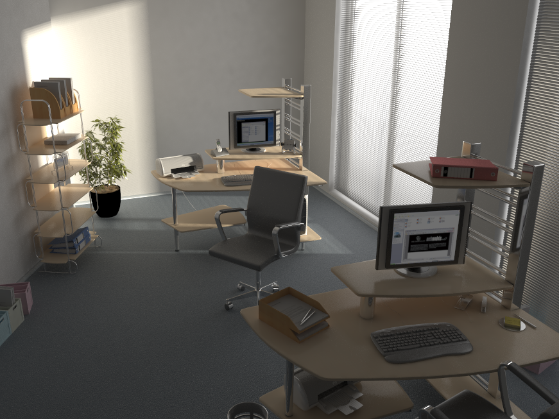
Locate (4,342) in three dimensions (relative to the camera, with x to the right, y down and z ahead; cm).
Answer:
(-199, 97, 410)

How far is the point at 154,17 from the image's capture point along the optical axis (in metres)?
6.36

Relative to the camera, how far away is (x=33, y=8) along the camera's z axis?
194 inches

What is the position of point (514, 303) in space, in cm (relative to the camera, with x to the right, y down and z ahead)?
(129, 52, 319)

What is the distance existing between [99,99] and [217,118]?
4.73 feet

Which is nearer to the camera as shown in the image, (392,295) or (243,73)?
(392,295)

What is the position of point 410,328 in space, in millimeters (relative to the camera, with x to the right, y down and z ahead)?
(676, 613, 2976)

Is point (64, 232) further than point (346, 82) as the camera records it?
No

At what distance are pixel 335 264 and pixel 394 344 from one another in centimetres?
250

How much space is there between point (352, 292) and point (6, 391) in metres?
2.28

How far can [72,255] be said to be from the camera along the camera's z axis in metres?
5.14

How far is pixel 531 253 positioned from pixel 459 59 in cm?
160

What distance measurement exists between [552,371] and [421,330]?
1510 millimetres

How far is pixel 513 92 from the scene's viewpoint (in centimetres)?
408

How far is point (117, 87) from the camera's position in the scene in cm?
647

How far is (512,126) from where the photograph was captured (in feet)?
13.7

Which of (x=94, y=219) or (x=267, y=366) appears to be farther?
(x=94, y=219)

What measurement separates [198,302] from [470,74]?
2.82 metres

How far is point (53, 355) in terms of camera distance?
156 inches

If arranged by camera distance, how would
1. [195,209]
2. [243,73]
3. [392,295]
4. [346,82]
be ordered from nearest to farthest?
[392,295] < [195,209] < [346,82] < [243,73]

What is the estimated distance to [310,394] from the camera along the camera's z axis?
10.0 ft

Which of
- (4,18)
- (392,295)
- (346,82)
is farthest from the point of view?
(346,82)

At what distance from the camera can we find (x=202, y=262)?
5347mm
